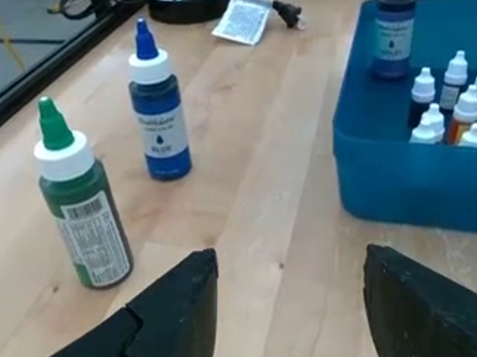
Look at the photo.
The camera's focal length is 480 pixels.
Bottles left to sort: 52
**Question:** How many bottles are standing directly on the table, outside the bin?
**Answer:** Two

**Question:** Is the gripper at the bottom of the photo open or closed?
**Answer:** Open

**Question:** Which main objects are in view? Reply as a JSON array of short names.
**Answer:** ["green bottle", "blue bottles", "blue bin", "small white-capped bottles", "wooden table", "black plug", "white tag", "black gripper fingers"]

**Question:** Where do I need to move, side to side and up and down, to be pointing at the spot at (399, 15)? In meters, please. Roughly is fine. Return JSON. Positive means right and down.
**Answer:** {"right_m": 0.13, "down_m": -0.04}

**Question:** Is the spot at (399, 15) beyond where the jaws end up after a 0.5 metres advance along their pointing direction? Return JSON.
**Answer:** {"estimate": false}

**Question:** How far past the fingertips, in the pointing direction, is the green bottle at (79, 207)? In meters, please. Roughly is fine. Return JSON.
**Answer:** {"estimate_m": 0.14}

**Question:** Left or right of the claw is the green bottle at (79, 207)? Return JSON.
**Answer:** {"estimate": "left"}

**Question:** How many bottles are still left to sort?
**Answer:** 52 bottles

